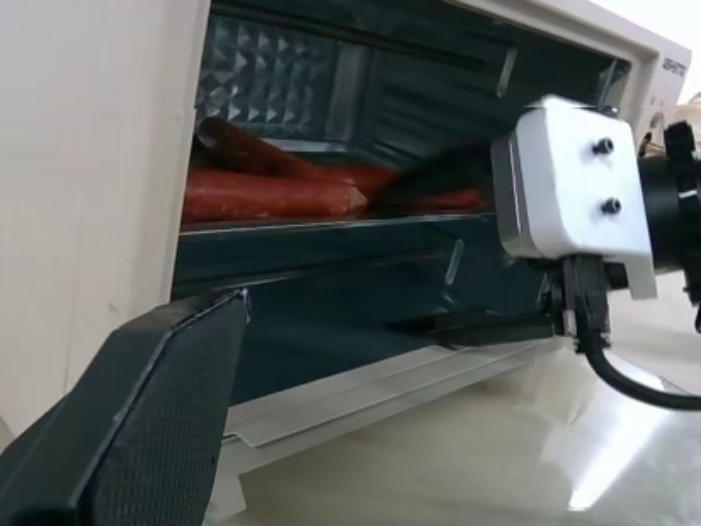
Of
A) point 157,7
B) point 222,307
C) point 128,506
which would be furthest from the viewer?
point 157,7

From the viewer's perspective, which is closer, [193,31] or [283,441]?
[193,31]

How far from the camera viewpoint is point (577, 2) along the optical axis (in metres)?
0.218

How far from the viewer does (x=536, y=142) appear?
0.207 metres

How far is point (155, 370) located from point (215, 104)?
0.391 metres

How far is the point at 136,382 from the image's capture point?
0.070m

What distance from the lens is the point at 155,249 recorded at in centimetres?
17.1

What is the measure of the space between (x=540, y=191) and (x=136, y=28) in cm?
12.1

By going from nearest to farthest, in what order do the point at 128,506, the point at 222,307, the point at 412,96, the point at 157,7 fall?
the point at 128,506
the point at 222,307
the point at 157,7
the point at 412,96

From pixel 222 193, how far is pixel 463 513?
15.5 cm

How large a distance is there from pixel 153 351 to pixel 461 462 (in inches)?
9.28

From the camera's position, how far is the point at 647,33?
292mm

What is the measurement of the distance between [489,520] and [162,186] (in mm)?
180

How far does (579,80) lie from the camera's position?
13.58 inches

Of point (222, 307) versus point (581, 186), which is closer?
point (222, 307)

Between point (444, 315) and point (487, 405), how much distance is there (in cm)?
5.7

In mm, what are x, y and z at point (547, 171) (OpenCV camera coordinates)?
(61, -29, 205)

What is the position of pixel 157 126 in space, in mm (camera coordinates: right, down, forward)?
(-44, -31, 161)

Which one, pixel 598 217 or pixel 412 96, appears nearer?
pixel 598 217

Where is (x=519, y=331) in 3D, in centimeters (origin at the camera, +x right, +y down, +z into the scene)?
(6.9, 2.8, 26.8)

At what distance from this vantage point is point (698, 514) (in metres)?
0.276

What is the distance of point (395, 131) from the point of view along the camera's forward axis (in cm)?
49.0

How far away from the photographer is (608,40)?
259 mm
